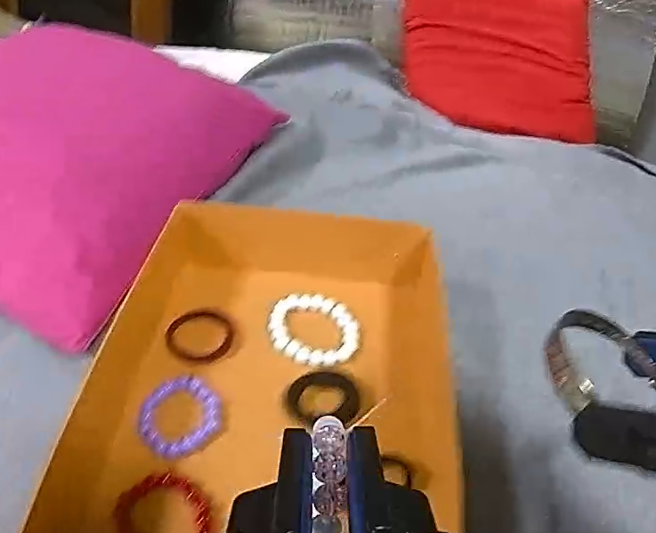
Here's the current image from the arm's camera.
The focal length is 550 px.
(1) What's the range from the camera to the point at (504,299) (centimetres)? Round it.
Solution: 46 cm
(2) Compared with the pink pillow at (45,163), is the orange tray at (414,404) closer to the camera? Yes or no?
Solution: yes
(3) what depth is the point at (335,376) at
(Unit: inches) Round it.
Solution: 14 in
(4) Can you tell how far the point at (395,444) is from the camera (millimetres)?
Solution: 315 mm
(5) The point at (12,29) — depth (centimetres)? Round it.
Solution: 78 cm
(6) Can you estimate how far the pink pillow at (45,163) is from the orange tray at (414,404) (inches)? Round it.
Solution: 13 in
